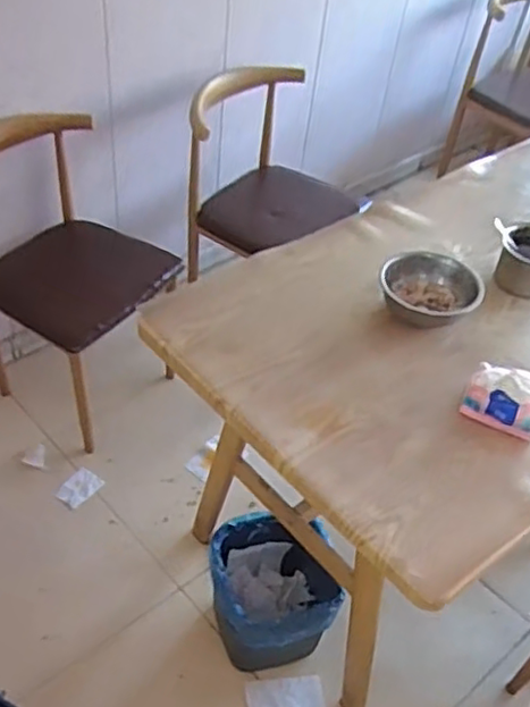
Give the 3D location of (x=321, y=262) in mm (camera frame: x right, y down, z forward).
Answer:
(107, -170, 1433)

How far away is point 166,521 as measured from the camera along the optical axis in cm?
179.2

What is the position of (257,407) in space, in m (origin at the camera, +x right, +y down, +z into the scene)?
(-0.014, 0.089, 1.123)

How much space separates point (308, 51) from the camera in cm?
249.3

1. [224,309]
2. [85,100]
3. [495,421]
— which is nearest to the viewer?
[495,421]

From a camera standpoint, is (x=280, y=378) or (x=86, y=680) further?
(x=86, y=680)

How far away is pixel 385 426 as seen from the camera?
1.116 metres

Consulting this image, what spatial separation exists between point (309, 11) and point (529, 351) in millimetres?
1604

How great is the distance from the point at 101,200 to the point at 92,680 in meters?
1.344

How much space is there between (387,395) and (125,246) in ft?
2.930

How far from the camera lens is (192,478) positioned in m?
1.872

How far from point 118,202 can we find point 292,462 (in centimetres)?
138.6

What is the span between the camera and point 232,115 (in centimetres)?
219.5

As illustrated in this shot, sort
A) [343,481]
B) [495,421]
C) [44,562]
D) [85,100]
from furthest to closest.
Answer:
[85,100] → [44,562] → [495,421] → [343,481]

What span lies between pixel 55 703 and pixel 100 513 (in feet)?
1.633

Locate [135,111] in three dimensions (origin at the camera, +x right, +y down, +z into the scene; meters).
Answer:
(-0.370, -0.669, 2.092)

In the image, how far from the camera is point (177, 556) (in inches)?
68.77

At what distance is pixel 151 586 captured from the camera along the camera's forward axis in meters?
1.696

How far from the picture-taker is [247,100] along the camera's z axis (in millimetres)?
2158

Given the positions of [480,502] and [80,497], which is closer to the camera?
[480,502]

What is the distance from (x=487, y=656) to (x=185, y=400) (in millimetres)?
986

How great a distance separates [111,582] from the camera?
1685 millimetres

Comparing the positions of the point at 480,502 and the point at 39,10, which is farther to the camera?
the point at 39,10
